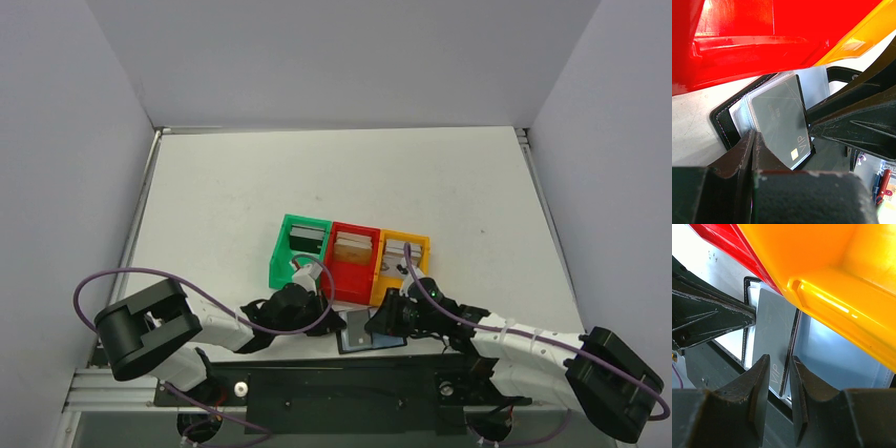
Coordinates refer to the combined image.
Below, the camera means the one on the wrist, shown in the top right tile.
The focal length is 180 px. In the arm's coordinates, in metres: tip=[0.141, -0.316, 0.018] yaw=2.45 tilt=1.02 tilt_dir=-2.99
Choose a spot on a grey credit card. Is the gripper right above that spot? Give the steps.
Grey credit card: pixel (779, 116)
Going straight down, the gripper lands at: (748, 133)
Error right in the picture: about 0.026 m
Error up in the picture: about 0.012 m
Picture right, in the arm's axes = (cos(yaw), sin(yaw)) = (cos(2.45), sin(2.45)) = (-0.770, 0.638)
Picture up, in the arm's axes = (-sin(yaw), cos(yaw)) = (-0.638, -0.770)
Move = error right * picture right + error up * picture up = 0.026 * (-0.770, 0.638) + 0.012 * (-0.638, -0.770) = (-0.028, 0.007) m
Goal = tip + move = (0.141, -0.316) + (-0.028, 0.007) = (0.113, -0.309) m
Distance to move = sqrt((-0.028)^2 + 0.007^2) = 0.029 m
Lined up (within 0.02 m)? 0.029 >= 0.02, so no
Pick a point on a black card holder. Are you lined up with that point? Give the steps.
Black card holder: pixel (721, 123)
Going straight down, the gripper lands at: (748, 133)
Error right in the picture: about -0.027 m
Error up in the picture: about 0.014 m
Picture right, in the arm's axes = (cos(yaw), sin(yaw)) = (cos(2.45), sin(2.45)) = (-0.770, 0.638)
Picture up, in the arm's axes = (-sin(yaw), cos(yaw)) = (-0.638, -0.770)
Move = error right * picture right + error up * picture up = -0.027 * (-0.770, 0.638) + 0.014 * (-0.638, -0.770) = (0.012, -0.028) m
Goal = tip + move = (0.141, -0.316) + (0.012, -0.028) = (0.153, -0.344) m
Distance to move = sqrt(0.012^2 + (-0.028)^2) = 0.030 m
Lined up (within 0.02 m)? 0.030 >= 0.02, so no
